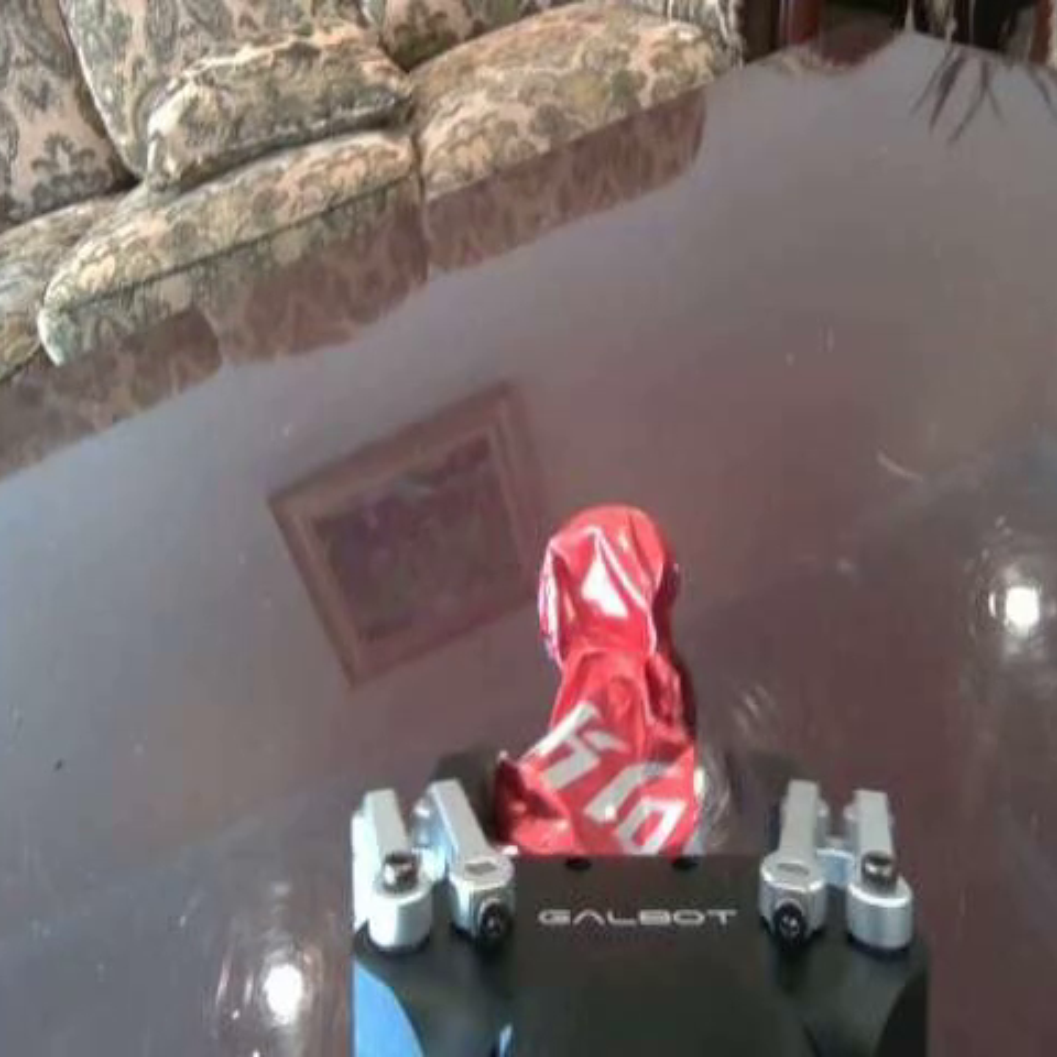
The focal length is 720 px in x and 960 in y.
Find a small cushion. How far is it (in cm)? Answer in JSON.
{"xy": [293, 86], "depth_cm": 115.2}
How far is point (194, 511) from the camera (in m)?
0.491
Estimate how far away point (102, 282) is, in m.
1.010
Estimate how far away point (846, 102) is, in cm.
67.9
